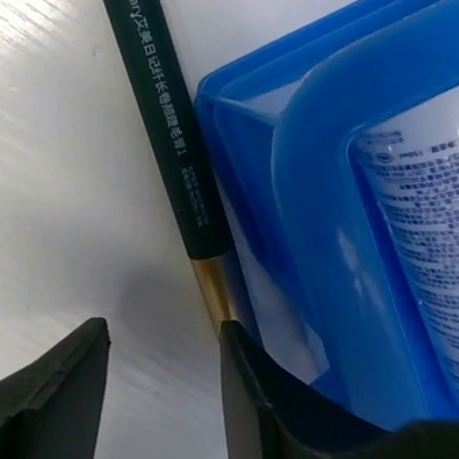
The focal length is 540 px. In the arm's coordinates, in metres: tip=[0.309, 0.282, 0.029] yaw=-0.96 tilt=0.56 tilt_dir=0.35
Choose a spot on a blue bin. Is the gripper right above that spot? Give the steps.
Blue bin: at (307, 173)
Going straight down, the gripper lands at: (156, 309)
Offset right in the image ≈ 0.013 m
Offset up in the image ≈ 0.055 m
Image right, in the arm's axes = (cos(yaw), sin(yaw)) = (cos(-0.96), sin(-0.96)) = (0.574, -0.819)
Image up, in the arm's axes = (-sin(yaw), cos(yaw)) = (0.819, 0.574)
Move = offset right * image right + offset up * image up = 0.013 * (0.574, -0.819) + 0.055 * (0.819, 0.574) = (0.053, 0.021) m
New position = tip + move = (0.309, 0.282) + (0.053, 0.021) = (0.362, 0.303) m
Distance to move = sqrt(0.053^2 + 0.021^2) = 0.057 m
Lined up (within 0.02 m)? 0.057 >= 0.02, so no
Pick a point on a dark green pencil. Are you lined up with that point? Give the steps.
Dark green pencil: at (169, 118)
Going straight down, the gripper lands at: (156, 309)
Offset right in the image ≈ 0.004 m
Offset up in the image ≈ 0.057 m
Image right, in the arm's axes = (cos(yaw), sin(yaw)) = (cos(-0.96), sin(-0.96)) = (0.574, -0.819)
Image up, in the arm's axes = (-sin(yaw), cos(yaw)) = (0.819, 0.574)
Move = offset right * image right + offset up * image up = 0.004 * (0.574, -0.819) + 0.057 * (0.819, 0.574) = (0.049, 0.029) m
New position = tip + move = (0.309, 0.282) + (0.049, 0.029) = (0.358, 0.311) m
Distance to move = sqrt(0.049^2 + 0.029^2) = 0.057 m
Lined up (within 0.02 m)? 0.057 >= 0.02, so no
